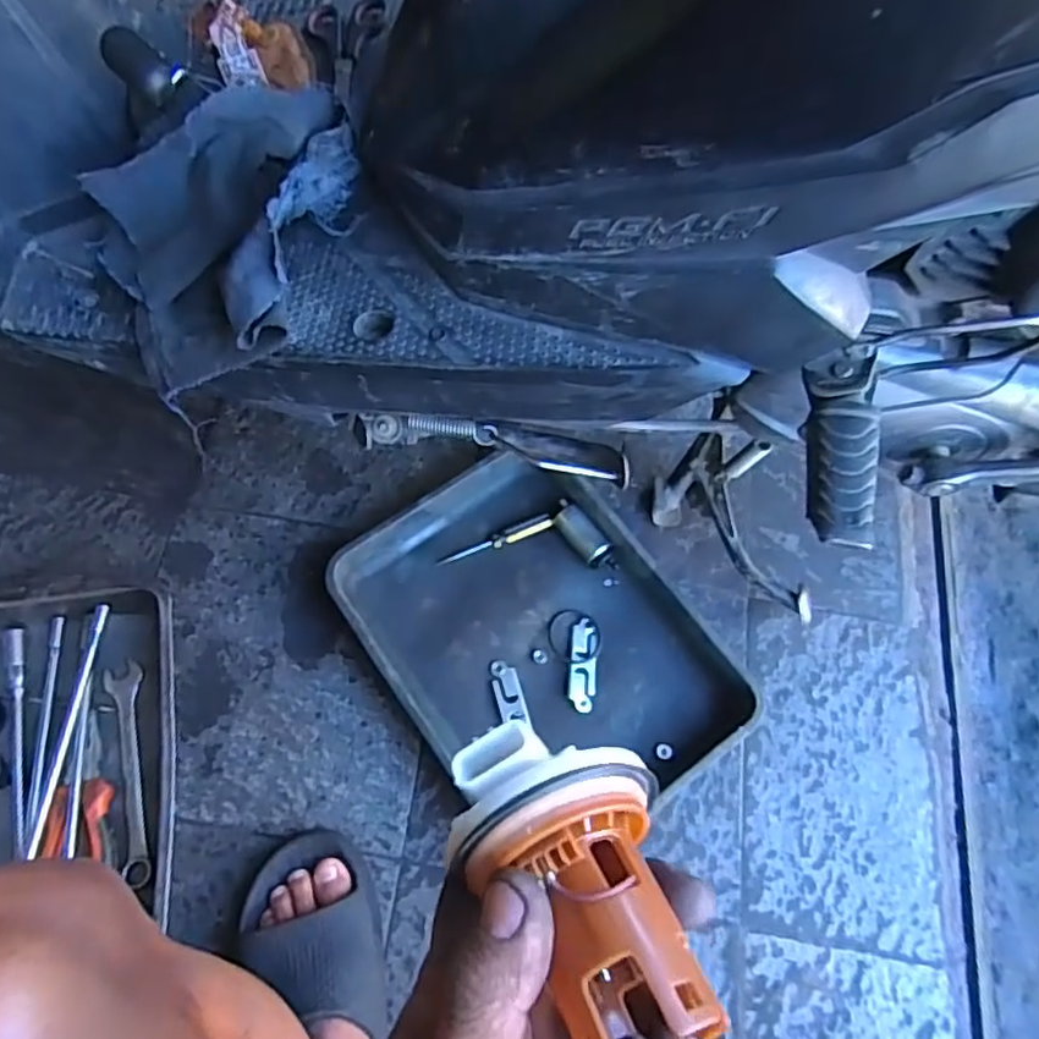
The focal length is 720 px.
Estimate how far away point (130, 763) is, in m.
0.646
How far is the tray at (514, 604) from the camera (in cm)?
69.5
